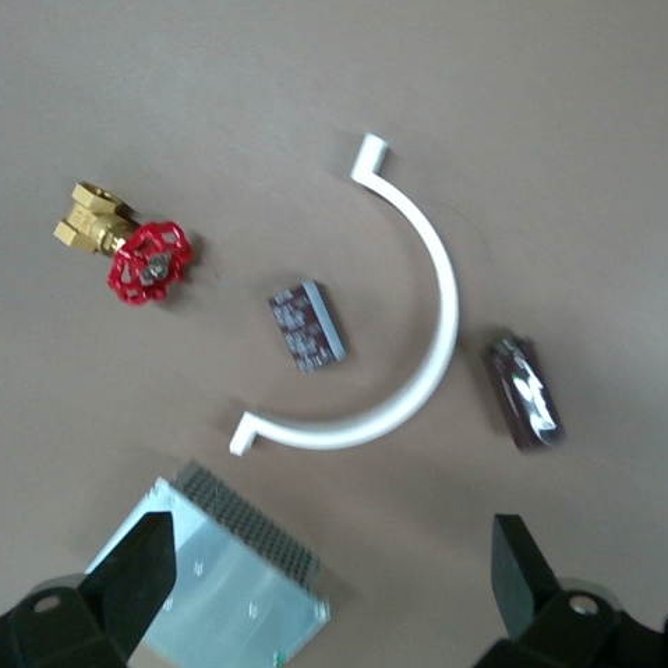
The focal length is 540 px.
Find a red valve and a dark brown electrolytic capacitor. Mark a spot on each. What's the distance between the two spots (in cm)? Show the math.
Red valve: pixel (154, 257), depth: about 29.3 cm
Dark brown electrolytic capacitor: pixel (512, 364), depth: about 30.1 cm
Difference across the image: about 20.5 cm
Depth difference = 30.1 - 29.3 = 0.8 cm
Straight-line distance = sqrt(difference across the image^2 + depth difference^2) = sqrt(20.5^2 + 0.8^2) = 20.5 cm
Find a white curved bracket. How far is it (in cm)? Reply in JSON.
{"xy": [357, 430], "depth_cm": 31.8}
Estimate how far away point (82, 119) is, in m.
0.314
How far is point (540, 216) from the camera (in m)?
0.308
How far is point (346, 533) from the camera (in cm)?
35.1
